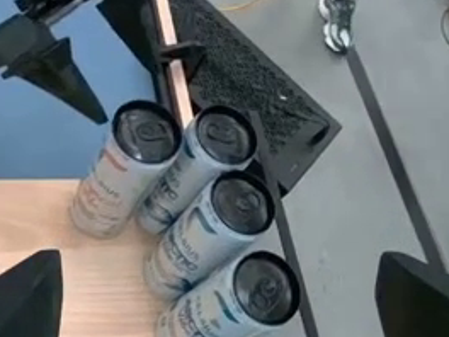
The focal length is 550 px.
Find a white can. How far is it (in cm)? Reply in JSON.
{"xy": [140, 148], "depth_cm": 40.7}
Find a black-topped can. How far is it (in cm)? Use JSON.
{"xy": [227, 217], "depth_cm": 40.5}
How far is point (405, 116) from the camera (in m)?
2.117
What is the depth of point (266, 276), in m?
0.389
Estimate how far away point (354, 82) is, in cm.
210.8
